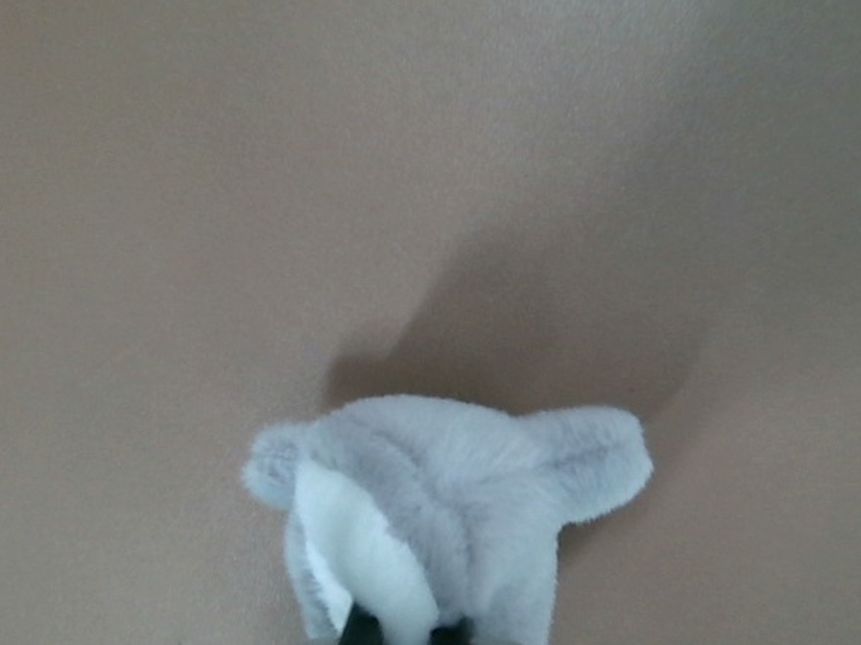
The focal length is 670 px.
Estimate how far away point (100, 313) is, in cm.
21.5
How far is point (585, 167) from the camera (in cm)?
18.9
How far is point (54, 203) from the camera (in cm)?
20.9
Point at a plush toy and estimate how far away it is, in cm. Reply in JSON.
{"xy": [427, 505], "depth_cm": 14.5}
